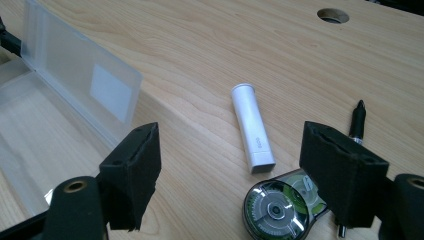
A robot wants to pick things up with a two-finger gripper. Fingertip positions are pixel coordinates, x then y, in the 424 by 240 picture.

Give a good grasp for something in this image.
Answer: [[227, 132], [271, 128]]

